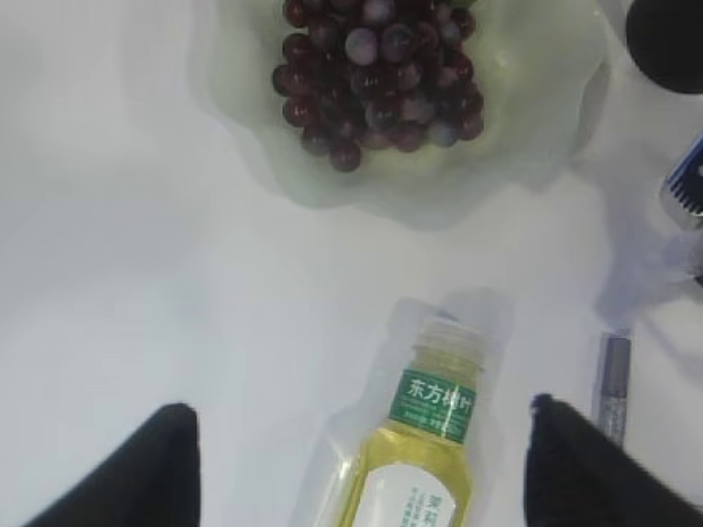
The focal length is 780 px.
From the look of it, the point at x=421, y=521 is 37.0 cm from the camera.
Measured from the camera, the point at x=221, y=37 is 42.9 cm away.
The camera's distance to the point at x=562, y=254 comes out to 46.0 cm.
Taking depth into account, the point at x=686, y=319 and the point at x=221, y=37 are 30.9 cm apart.
The vector from the point at x=243, y=515 to the point at x=562, y=254 has a length of 23.4 cm.
The point at x=243, y=515 appears at a camera distance of 42.9 cm.
In the real scene, the point at x=76, y=164 and the point at x=684, y=353 are separated by 37.1 cm, point to point.
